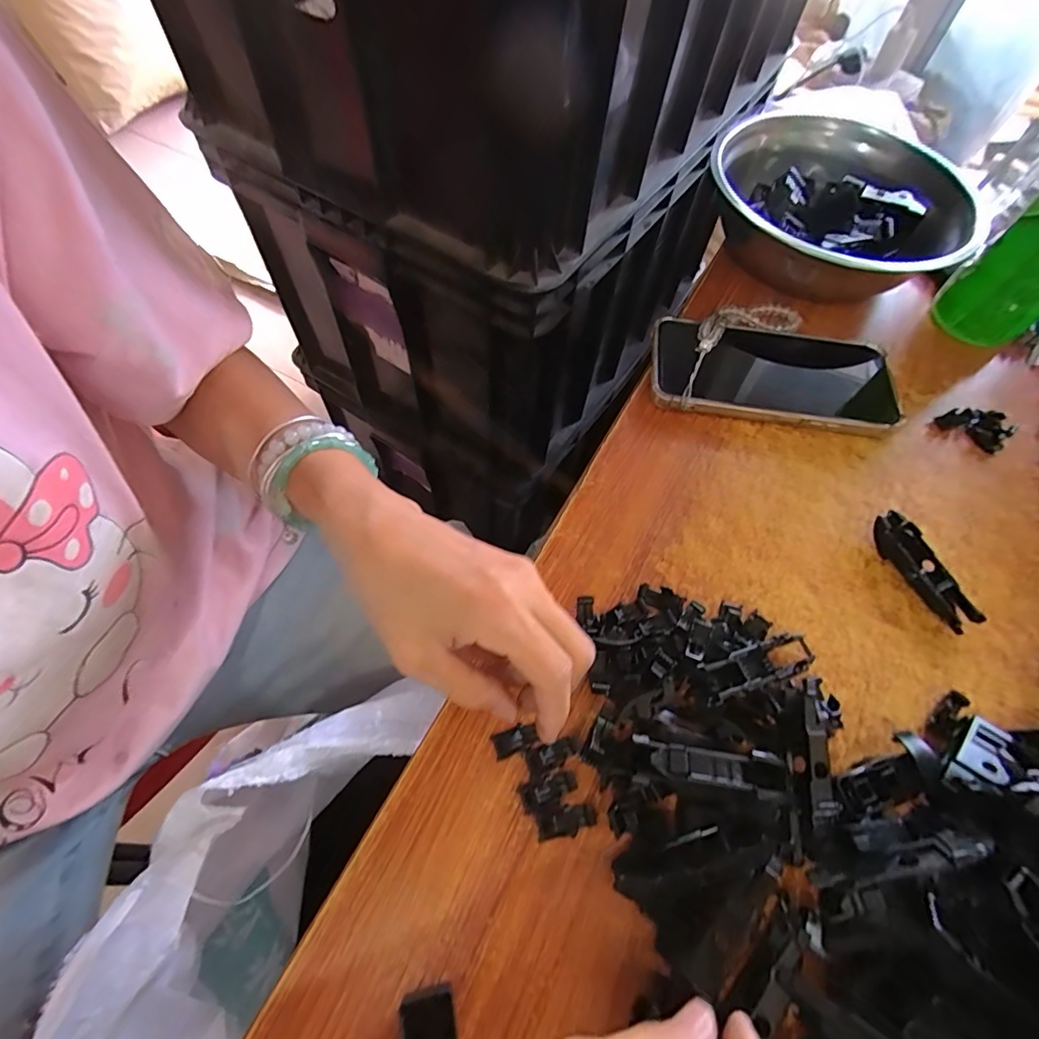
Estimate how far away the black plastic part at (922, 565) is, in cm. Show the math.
Edge pixels: (876, 516), (977, 623)
Actual size ≈ 8.4 cm
Size in the image = √((977 - 876)² + (623 - 516)²) = 147 px
Focal length ≈ 510 px
Depth = focal length · actual size / size in the image = 510 · 8.4 / 147 = 29.1 cm
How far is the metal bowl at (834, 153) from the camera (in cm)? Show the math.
Edge pixels: (717, 193), (975, 195)
Actual size ≈ 21.0 cm
Size in the image = √((975 - 717)² + (195 - 193)²) = 258 px
Depth = focal length · actual size / size in the image = 510 · 21.0 / 258 = 41.5 cm
